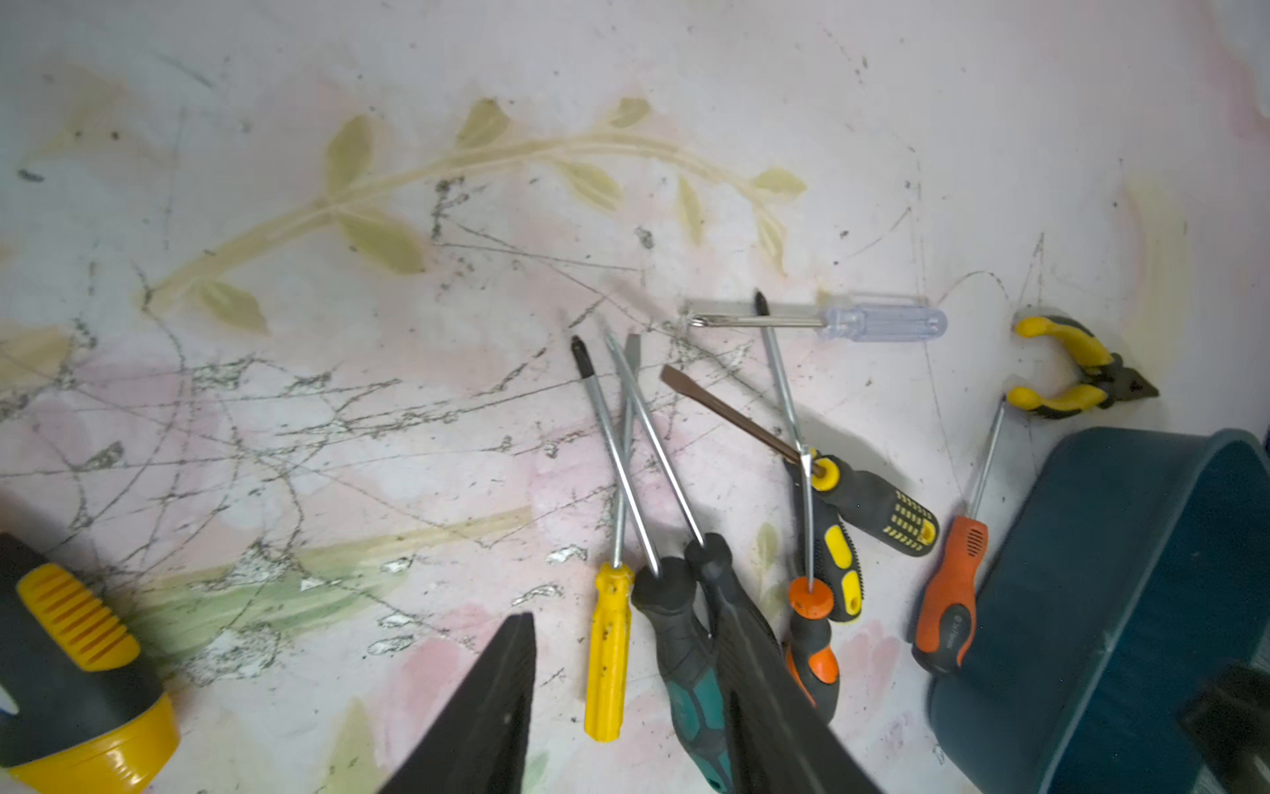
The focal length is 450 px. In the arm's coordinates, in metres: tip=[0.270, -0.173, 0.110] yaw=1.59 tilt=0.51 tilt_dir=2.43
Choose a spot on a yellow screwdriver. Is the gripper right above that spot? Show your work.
Yellow screwdriver: at (610, 621)
Where the gripper would land: (547, 496)
Error right in the picture ≈ 0.023 m
Error up in the picture ≈ -0.049 m
Picture right, in the arm's axes = (cos(yaw), sin(yaw)) = (cos(1.59), sin(1.59)) = (-0.019, 1.000)
Picture up, in the arm's axes = (-sin(yaw), cos(yaw)) = (-1.000, -0.019)
Move = error right * picture right + error up * picture up = 0.023 * (-0.019, 1.000) + (-0.049) * (-1.000, -0.019) = (0.049, 0.024) m
Goal = tip + move = (0.270, -0.173) + (0.049, 0.024) = (0.319, -0.149) m
Distance to move = sqrt(0.049^2 + 0.024^2) = 0.055 m
Lined up (within 0.02 m)? 0.055 >= 0.02, so no
